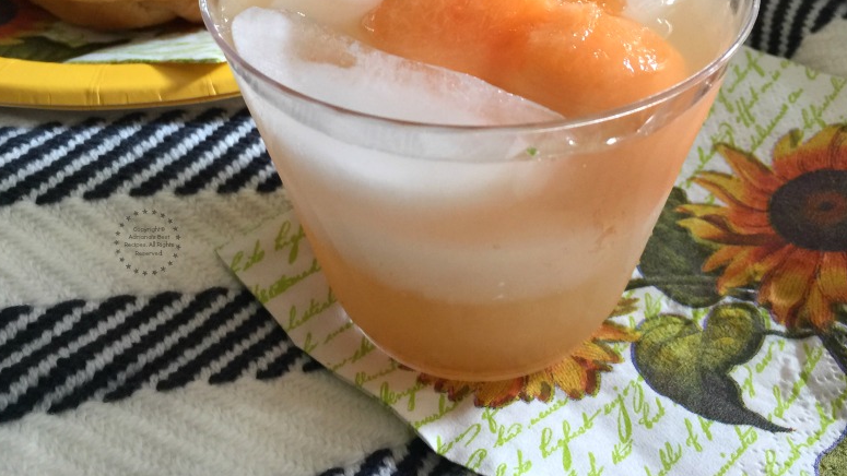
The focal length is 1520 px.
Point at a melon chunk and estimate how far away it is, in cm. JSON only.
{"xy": [521, 30], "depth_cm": 24.4}
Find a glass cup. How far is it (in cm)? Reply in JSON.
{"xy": [480, 192], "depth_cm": 23.3}
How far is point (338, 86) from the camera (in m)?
0.24
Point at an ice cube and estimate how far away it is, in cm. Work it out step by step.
Location: (369, 75)
Opposite edges: (232, 30), (556, 118)
Size in the image = sqrt((556 - 232)^2 + (118 - 30)^2) = 336 px
True size: about 5.3 cm
Depth = focal length * true size / size in the image = 1520 * 5.3 / 336 = 24.0 cm
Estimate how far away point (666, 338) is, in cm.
28.1
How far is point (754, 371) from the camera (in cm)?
27.4
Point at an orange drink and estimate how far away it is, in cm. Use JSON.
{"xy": [480, 93], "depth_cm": 23.3}
